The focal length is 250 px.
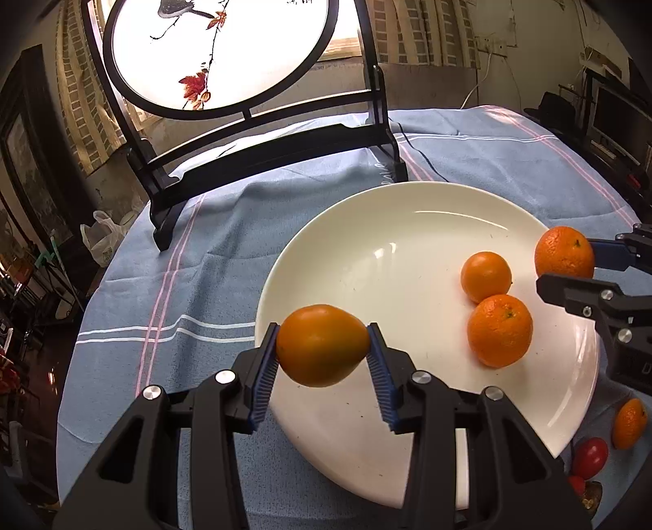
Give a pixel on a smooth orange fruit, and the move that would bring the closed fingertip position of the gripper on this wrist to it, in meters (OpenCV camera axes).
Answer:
(324, 351), offset (0.001, -0.003, -0.037)

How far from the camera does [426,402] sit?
6.4 centimetres

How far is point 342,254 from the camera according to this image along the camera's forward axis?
8.24 inches

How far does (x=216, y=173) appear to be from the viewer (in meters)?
0.316

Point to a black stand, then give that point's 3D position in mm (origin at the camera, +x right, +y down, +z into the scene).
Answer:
[265, 151], at (-77, -158, 306)

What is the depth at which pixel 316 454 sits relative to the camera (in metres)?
0.098

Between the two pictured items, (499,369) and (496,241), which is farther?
(496,241)

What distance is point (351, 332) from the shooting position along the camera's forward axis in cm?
10.1

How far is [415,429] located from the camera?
6.3cm

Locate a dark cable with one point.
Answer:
[424,159]

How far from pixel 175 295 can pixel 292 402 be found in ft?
0.589

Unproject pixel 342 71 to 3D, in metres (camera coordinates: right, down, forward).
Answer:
(0.078, -0.749, 0.740)

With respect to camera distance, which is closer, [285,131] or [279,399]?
[279,399]

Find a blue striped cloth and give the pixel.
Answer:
[204,252]

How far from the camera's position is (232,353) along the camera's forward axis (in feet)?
0.592

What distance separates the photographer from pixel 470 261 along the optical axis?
15.1 centimetres

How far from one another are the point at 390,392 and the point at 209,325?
17.5cm

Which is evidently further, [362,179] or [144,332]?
[362,179]

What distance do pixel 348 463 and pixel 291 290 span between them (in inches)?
4.80

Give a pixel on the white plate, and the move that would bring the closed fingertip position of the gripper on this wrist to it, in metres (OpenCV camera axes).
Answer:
(387, 244), offset (0.057, -0.056, 0.082)

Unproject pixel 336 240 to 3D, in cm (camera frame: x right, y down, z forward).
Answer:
(1.2, -2.4, 21.2)

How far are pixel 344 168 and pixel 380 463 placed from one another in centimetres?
34.1
